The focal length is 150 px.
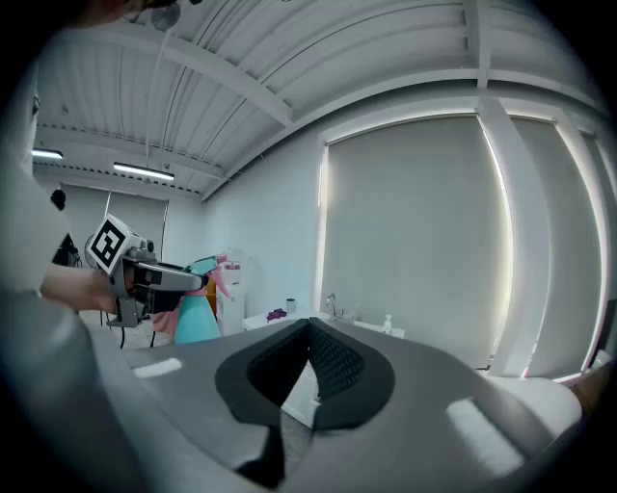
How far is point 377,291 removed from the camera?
1034 mm

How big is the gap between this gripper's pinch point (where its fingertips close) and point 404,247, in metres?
1.087

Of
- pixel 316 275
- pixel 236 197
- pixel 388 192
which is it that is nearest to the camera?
pixel 388 192

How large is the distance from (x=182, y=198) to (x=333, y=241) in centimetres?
417.1

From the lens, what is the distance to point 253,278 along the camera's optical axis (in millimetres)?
1760

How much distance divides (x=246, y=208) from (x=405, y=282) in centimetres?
208.9

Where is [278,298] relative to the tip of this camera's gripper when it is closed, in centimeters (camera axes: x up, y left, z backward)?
(-50.3, 32.2, -136.0)

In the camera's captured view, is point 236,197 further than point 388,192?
Yes

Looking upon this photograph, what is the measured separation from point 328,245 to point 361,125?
1174mm

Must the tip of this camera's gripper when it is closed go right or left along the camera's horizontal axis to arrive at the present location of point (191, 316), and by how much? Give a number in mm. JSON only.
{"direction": "left", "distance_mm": 171}

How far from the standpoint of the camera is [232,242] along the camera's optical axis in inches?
85.67

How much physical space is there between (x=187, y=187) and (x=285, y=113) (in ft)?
11.163

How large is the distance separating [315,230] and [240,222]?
4.464 feet

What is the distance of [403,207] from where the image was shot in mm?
959

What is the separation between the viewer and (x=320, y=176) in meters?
1.299

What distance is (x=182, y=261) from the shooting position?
10.131 ft

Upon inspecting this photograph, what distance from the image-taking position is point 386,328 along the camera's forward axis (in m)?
0.819

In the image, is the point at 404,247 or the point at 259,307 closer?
the point at 404,247

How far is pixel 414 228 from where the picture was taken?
2.985 ft

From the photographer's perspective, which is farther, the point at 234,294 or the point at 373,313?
the point at 234,294

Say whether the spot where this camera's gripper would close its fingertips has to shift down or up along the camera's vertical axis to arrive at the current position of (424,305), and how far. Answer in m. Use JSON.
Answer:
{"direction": "down", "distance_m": 0.370}

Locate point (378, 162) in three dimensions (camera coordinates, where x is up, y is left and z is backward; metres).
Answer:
(0.707, -0.585, -1.073)

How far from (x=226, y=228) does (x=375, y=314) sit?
2568 millimetres

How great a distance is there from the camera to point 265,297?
1.593 meters

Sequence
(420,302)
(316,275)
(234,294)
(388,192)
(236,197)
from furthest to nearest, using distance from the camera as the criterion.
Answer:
(236,197), (234,294), (316,275), (388,192), (420,302)

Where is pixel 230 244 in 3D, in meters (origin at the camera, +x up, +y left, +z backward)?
(0.020, 1.285, -2.219)

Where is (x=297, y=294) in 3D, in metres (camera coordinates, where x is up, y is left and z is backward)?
(-0.456, 0.112, -1.316)
